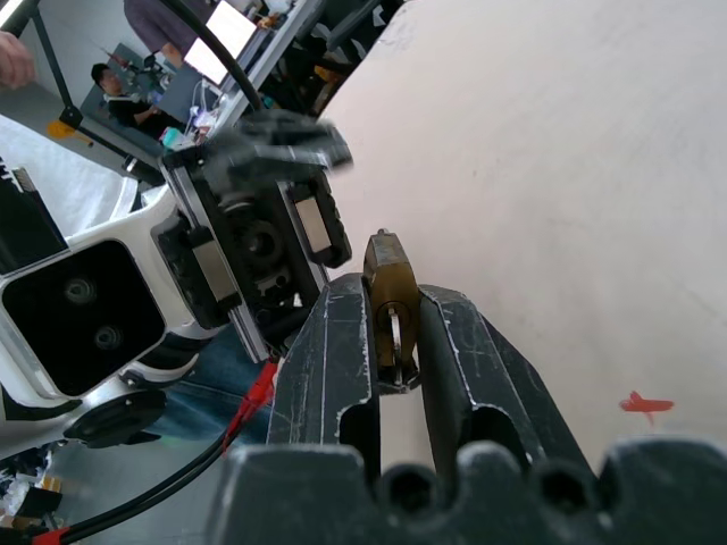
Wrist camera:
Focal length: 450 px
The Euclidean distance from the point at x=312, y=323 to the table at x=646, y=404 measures one hundred twenty-eight millimetres.
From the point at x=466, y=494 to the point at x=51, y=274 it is one hundred twenty-eight millimetres.
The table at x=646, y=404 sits one hundred forty-seven millimetres from the camera.
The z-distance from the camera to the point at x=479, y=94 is three hundred twenty-seven millimetres.
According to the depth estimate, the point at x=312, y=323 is eighty millimetres from the camera.
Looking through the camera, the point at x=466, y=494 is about fifty-five millimetres away.
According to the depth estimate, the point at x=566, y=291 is one hundred ninety-one millimetres from the camera.
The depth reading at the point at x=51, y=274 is one hundred twenty-eight millimetres.
